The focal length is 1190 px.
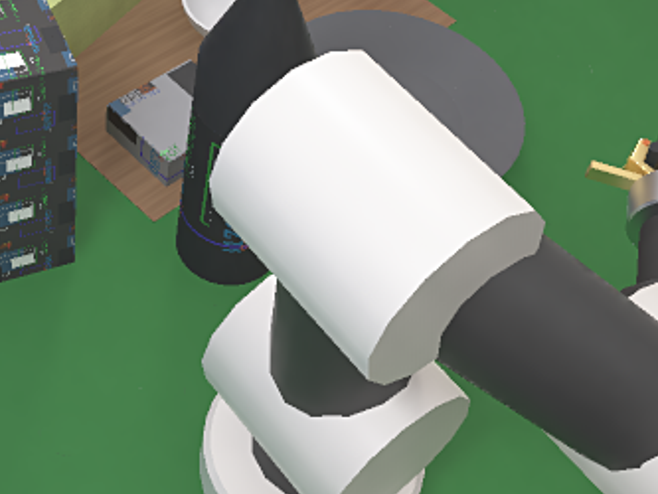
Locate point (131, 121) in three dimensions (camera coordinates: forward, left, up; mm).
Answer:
(888, 149, 94)

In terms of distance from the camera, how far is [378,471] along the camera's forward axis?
25.80 inches

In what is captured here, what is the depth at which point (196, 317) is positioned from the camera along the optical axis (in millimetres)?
830

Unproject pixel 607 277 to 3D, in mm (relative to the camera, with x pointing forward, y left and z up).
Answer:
(915, -210, -22)

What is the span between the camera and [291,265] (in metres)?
0.528

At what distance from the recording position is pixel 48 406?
769 mm

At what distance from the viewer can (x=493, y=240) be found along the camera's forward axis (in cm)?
50.9

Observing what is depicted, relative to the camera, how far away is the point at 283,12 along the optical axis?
679 mm

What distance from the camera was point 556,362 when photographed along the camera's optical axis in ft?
1.885

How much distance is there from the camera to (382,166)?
507 millimetres

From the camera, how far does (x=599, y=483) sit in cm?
66.1
